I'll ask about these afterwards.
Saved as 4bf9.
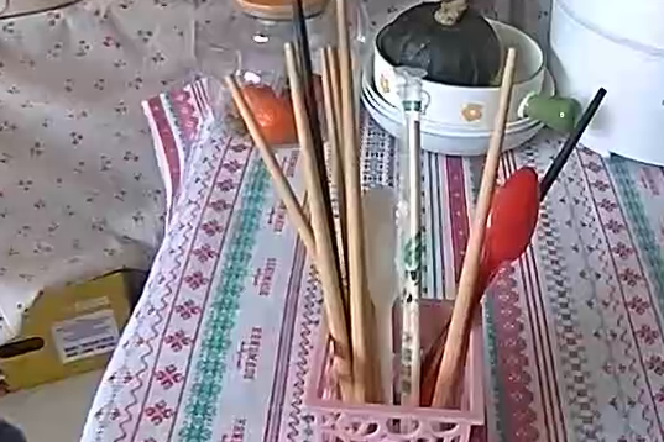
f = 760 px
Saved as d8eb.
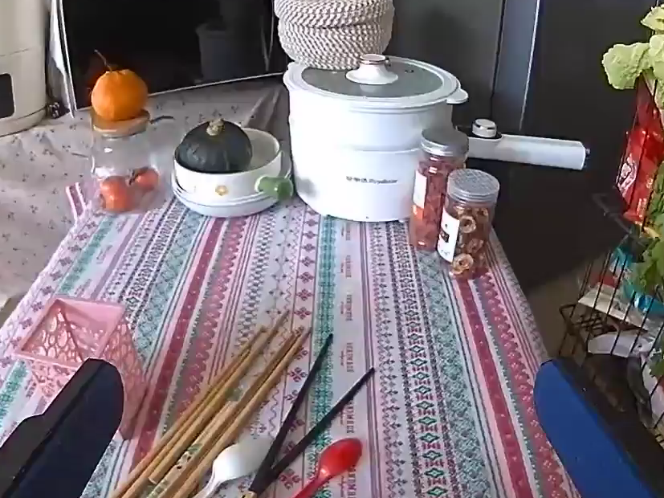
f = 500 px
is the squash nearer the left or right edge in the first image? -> right
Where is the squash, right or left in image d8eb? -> left
